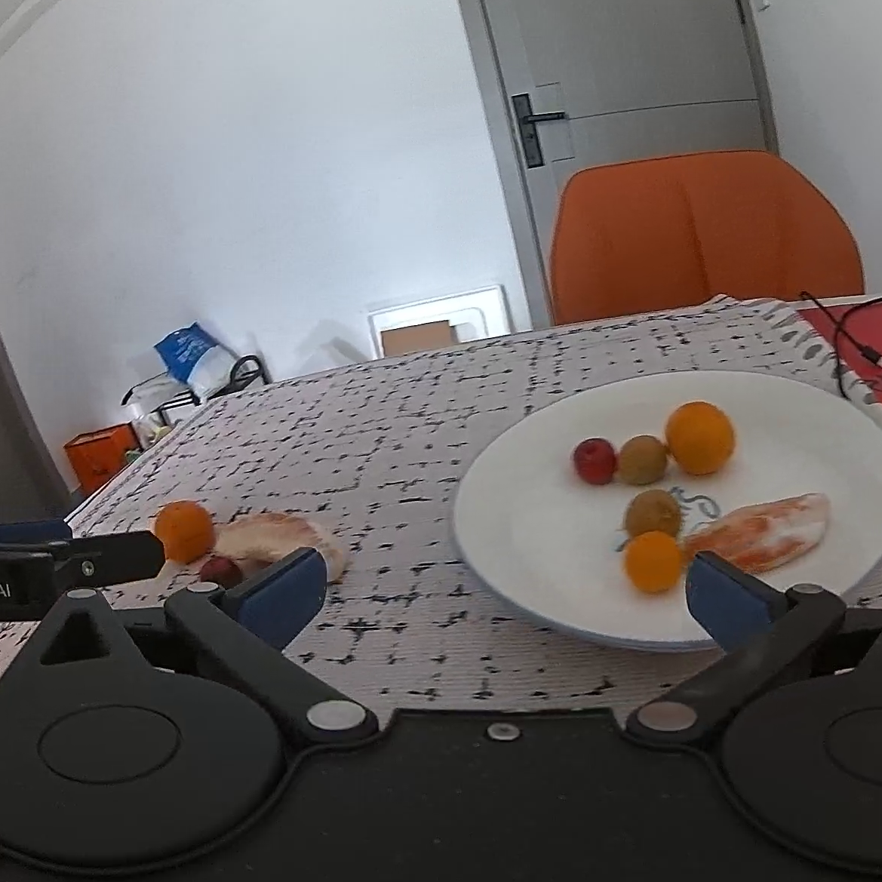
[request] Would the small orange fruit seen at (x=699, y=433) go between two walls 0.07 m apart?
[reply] Yep.
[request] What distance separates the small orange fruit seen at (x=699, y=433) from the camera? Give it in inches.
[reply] 10.8 in.
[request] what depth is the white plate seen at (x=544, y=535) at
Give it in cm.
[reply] 26.7 cm.
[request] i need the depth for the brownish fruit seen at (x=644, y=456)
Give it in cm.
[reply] 28.2 cm.
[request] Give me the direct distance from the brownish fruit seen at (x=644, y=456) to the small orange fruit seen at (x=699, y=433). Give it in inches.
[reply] 1.2 in.
